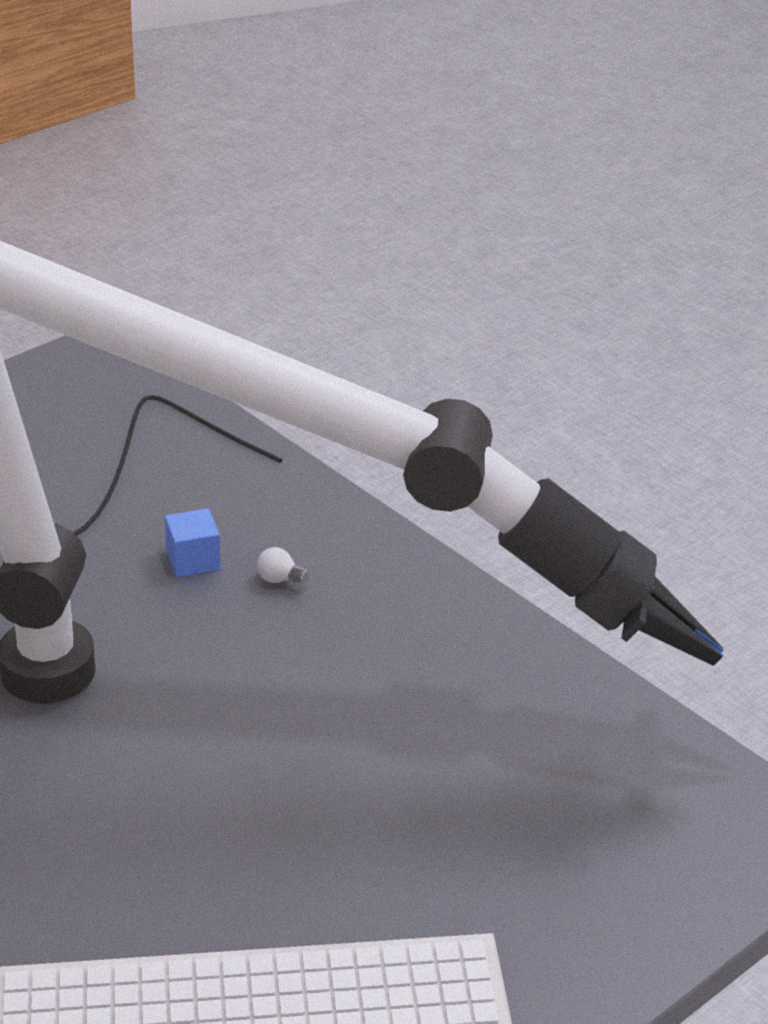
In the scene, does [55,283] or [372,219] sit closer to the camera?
[55,283]

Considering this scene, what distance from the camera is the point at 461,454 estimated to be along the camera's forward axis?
1494 millimetres

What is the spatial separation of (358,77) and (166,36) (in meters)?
0.491

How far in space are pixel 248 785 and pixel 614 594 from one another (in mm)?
328

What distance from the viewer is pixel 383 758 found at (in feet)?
5.346

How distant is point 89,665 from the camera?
1.675m

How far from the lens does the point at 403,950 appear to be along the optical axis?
4.746 ft

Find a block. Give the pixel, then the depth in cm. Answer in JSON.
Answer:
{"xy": [192, 542], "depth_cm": 179.1}

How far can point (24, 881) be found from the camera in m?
1.512

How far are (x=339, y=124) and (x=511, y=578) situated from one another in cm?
159.5

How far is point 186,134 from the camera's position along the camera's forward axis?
431.5cm

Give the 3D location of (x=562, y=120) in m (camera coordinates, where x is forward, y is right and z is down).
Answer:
(4.422, 0.390, -0.855)

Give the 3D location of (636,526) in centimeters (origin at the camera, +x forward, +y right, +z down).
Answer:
(323.7, 40.4, 2.3)

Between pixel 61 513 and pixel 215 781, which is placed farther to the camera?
pixel 61 513

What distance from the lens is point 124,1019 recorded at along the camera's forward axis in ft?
4.560

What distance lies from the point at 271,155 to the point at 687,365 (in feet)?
3.632

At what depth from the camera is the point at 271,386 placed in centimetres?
148.8
